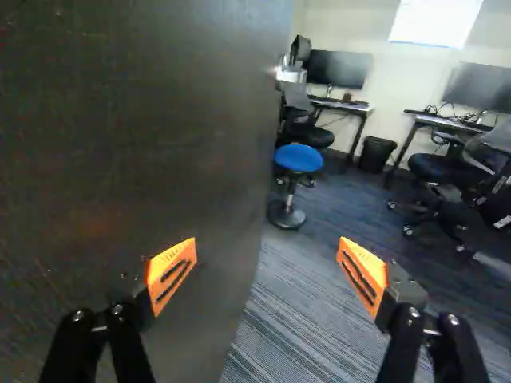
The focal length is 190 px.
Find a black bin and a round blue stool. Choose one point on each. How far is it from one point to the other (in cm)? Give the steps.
Black bin: pixel (377, 152), depth ~ 233.9 cm
Round blue stool: pixel (300, 159), depth ~ 116.8 cm
Difference across the image ~ 123.5 cm
Depth difference = 233.9 - 116.8 = 117.1 cm
Total distance = sqrt(difference across the image**2 + depth difference**2) = sqrt(123.5**2 + 117.1**2) = 170.2 cm
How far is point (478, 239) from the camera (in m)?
1.54
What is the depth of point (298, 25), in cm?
243.8
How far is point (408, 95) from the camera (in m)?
2.11
